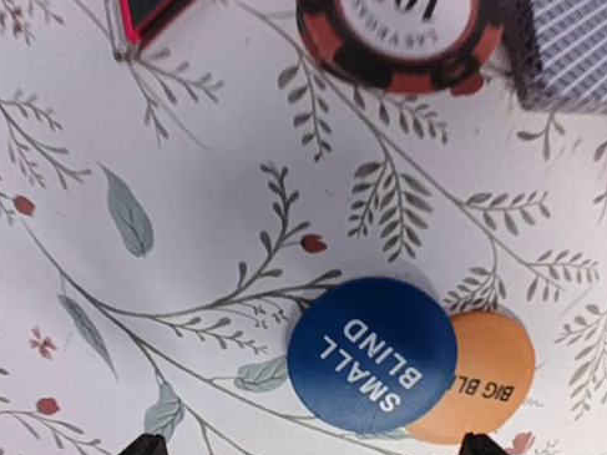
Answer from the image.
A string stretched from the point at (145, 210) to the point at (238, 4) would measure 6.0 centimeters.
The camera is separated from the point at (238, 4) by 10.0 centimeters.
In camera coordinates, the point at (145, 210) has a depth of 11.0 centimeters.
The estimated depth of the point at (312, 126) from the camera is 10.7 centimeters.
